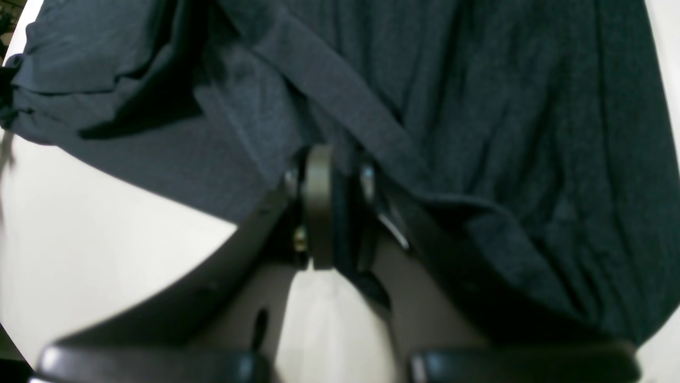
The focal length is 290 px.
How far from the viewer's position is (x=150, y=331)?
0.05 meters

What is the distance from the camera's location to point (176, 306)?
0.05m

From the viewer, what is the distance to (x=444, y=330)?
0.185 feet

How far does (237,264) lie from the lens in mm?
63

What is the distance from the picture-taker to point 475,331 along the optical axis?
47 mm

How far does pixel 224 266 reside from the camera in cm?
6.3

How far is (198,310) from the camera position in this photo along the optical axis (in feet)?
0.17

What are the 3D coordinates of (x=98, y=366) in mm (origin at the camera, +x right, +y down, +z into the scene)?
(-31, 23, 37)

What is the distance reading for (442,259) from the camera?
0.06 m

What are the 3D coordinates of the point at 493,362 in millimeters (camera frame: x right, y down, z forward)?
(20, 22, 38)

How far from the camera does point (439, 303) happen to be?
0.190 feet
